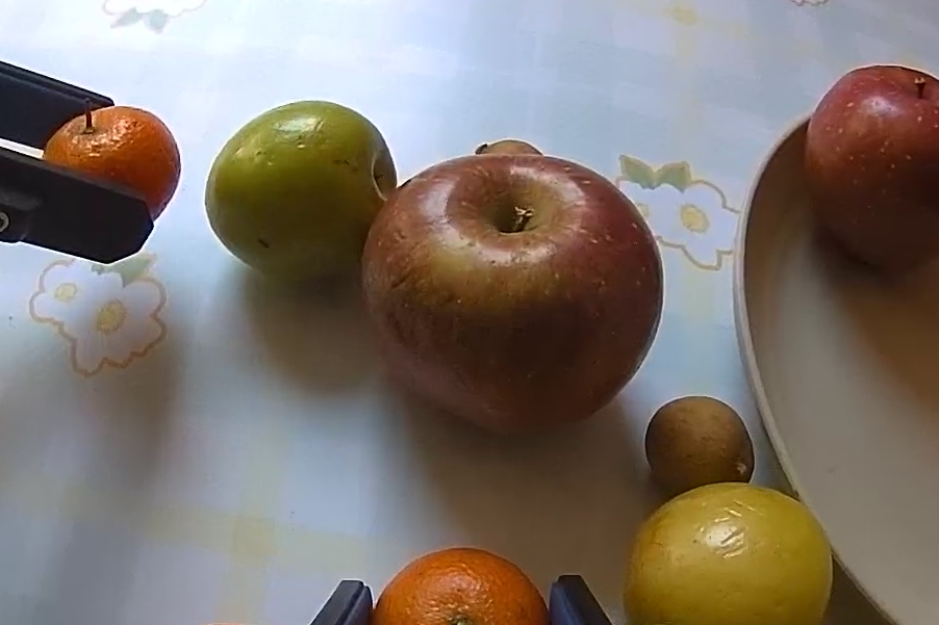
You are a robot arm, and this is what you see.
Question: From where the camera stands, is the green fruit at pixel (297, 189) or the red apple at pixel (510, 274) closer?
Answer: The red apple.

Question: What width must the gripper clear to close on the red apple at pixel (510, 274) in centimeters?
Answer: ~6.3 centimeters.

Question: Between the red apple at pixel (510, 274) and the green fruit at pixel (297, 189), how far is it in centimeters?
Answer: ~6.0 centimeters.

